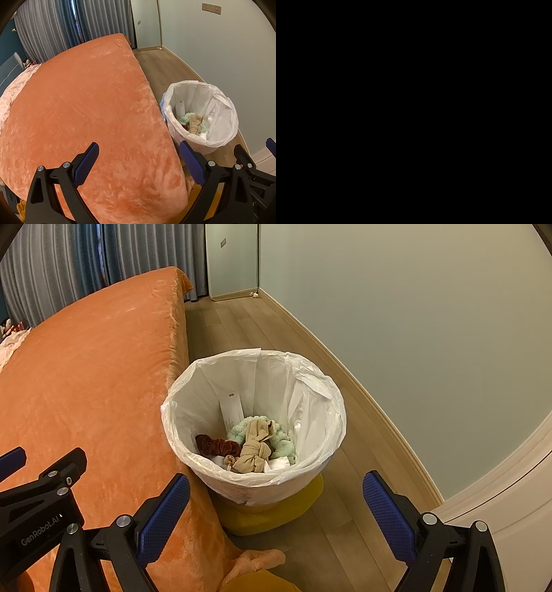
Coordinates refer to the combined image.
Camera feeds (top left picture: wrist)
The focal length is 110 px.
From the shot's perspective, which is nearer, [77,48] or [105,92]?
[105,92]

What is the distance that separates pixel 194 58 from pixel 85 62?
1.184 meters

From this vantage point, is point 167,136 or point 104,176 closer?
point 104,176

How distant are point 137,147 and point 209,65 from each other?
1122mm

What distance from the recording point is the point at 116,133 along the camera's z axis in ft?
0.910

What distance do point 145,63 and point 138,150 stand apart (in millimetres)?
1438

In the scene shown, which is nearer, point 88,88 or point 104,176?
point 104,176

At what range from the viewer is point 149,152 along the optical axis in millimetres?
237

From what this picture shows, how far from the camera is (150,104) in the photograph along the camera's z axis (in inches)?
13.24

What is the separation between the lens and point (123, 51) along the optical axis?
62.8 cm

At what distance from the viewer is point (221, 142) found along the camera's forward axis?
195mm

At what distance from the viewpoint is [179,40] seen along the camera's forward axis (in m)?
1.187

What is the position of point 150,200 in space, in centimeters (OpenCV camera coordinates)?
(2.7, 19.1, 16.7)

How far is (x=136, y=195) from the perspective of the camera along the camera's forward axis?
177 millimetres

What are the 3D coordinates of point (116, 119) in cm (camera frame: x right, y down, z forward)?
(-6.4, 2.2, 30.4)

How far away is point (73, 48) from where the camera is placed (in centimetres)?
104.3

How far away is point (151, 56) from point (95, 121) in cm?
165.4
